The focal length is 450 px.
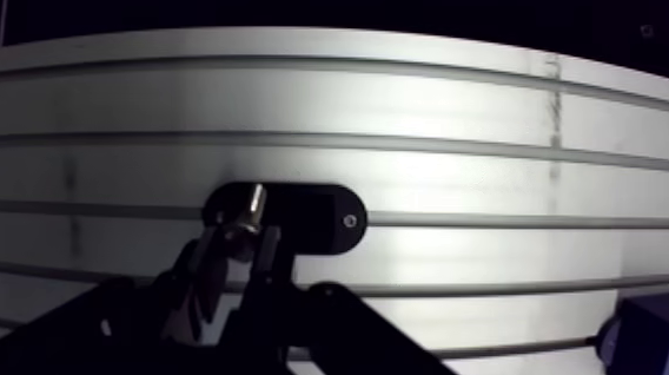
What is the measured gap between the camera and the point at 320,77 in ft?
0.93

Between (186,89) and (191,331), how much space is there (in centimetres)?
19.5

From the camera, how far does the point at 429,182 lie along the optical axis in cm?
29.5

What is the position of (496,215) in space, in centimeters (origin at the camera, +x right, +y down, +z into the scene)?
(11.4, 1.9, 30.3)

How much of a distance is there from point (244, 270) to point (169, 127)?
107 millimetres

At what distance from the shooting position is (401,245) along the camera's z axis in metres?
0.30

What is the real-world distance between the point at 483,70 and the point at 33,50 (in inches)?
12.90

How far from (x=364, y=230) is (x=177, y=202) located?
12.4 cm

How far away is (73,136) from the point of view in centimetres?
28.2

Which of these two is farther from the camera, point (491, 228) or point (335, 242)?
point (491, 228)

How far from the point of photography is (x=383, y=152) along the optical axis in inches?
11.48

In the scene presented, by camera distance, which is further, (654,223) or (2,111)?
(654,223)

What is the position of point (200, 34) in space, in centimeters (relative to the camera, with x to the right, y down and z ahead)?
(-8.8, -10.1, 27.8)

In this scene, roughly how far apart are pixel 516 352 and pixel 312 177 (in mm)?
208

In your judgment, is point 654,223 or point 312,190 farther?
point 654,223

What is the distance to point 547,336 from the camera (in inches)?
12.32

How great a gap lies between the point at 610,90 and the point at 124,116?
1.175 feet

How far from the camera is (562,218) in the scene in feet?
1.02

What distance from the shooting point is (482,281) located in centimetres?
30.5

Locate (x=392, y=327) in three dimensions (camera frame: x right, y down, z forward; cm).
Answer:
(1.5, 3.6, 11.3)

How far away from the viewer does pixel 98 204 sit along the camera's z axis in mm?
287
